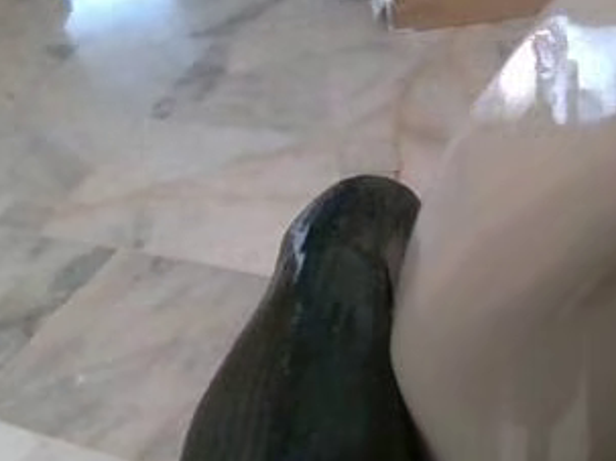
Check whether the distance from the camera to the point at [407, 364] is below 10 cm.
Yes.
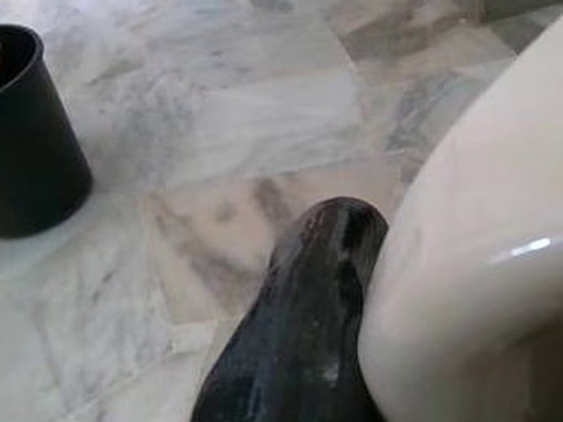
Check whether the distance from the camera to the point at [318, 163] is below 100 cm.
No.
